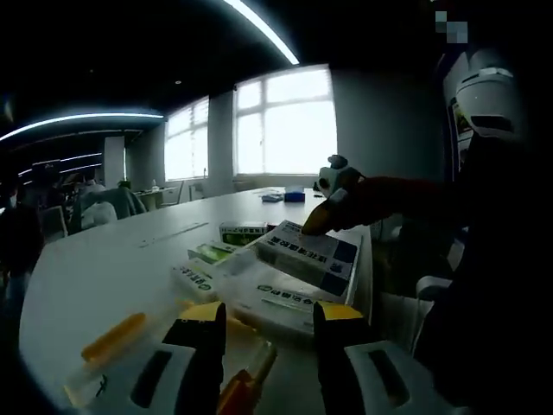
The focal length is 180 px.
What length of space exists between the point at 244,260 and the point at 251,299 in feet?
0.474

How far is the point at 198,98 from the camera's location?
3090mm

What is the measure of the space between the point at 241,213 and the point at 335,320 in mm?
769

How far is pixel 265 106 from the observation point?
256.2cm

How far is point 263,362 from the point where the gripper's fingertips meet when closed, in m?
0.095

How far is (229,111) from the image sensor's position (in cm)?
280.8

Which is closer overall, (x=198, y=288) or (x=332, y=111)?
(x=198, y=288)

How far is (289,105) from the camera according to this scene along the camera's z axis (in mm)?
2382

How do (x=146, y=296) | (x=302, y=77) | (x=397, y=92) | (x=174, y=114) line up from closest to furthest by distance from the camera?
(x=146, y=296) → (x=397, y=92) → (x=302, y=77) → (x=174, y=114)

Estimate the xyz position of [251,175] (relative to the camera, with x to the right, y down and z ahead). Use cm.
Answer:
(-35.4, -69.0, 288.2)

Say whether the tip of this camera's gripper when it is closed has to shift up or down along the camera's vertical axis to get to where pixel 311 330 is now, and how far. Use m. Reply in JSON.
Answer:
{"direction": "down", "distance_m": 0.063}

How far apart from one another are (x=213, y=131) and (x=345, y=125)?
7.692ft

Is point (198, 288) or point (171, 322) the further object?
point (198, 288)

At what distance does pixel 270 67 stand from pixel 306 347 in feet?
11.177

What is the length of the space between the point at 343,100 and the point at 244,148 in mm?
1779

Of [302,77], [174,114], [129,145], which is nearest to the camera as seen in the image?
[302,77]

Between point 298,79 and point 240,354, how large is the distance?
10.190 feet

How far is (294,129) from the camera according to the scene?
8.014 feet

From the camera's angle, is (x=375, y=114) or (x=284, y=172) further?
(x=284, y=172)

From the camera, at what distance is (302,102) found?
7.456ft

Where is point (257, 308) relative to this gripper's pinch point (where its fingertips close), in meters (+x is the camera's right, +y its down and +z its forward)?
(-0.017, 0.054, 0.070)

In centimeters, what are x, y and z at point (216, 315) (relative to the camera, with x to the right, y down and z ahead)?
(-3.3, 5.6, 9.2)

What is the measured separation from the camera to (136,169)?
15.043 feet

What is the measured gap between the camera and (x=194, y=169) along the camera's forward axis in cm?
349.4

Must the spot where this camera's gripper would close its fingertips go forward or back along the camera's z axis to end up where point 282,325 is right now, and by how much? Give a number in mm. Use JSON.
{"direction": "forward", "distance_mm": 43}

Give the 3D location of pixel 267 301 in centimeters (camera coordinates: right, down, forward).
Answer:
(-0.8, 10.0, 20.5)

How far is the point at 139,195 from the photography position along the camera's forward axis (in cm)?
263.5
